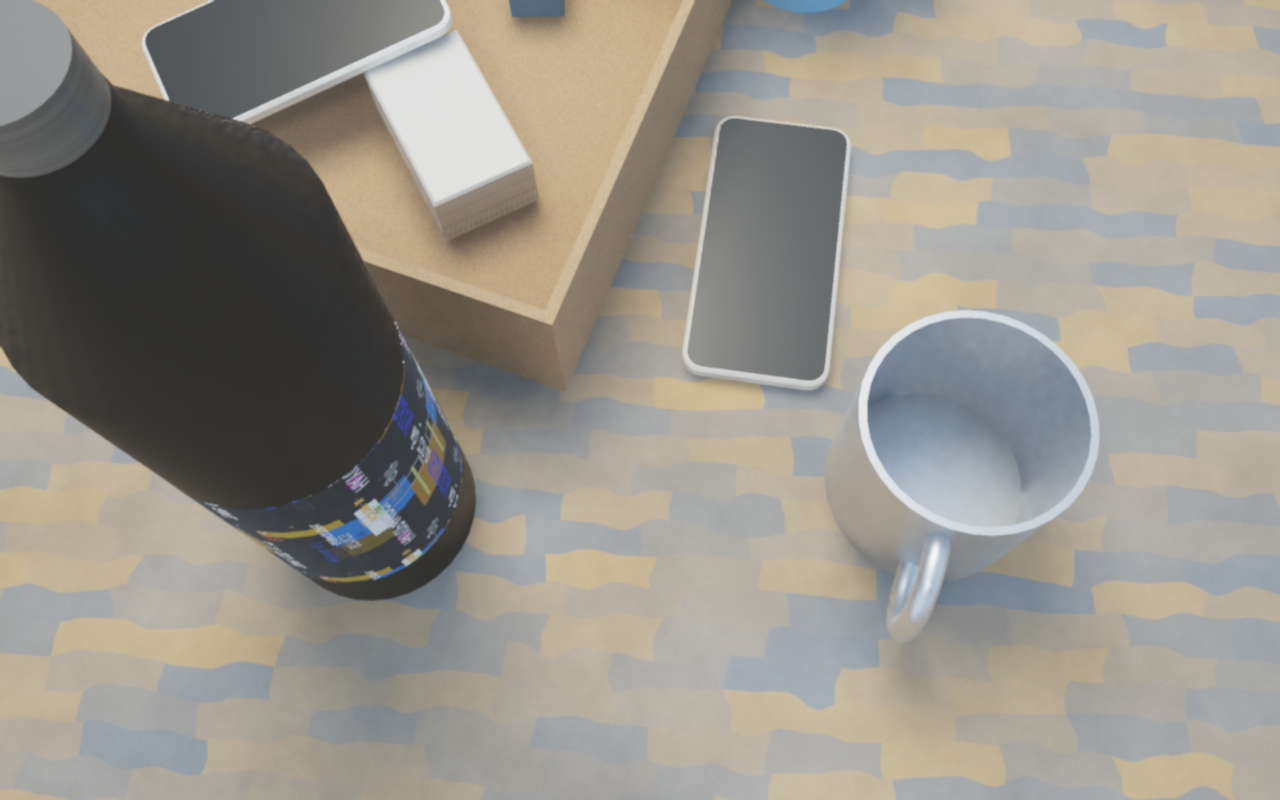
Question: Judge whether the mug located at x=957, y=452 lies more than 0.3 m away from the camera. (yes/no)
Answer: Yes

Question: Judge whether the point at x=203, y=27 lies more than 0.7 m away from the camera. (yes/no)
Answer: No

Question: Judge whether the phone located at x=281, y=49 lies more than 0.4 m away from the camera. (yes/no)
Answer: Yes

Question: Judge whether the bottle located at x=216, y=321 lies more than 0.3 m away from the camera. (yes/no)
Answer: No

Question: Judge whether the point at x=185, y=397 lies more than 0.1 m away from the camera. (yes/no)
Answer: Yes

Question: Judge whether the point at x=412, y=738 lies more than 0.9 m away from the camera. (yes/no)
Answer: No

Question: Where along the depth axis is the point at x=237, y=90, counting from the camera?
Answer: 0.523 m

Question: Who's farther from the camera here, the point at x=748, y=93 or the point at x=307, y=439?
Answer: The point at x=748, y=93

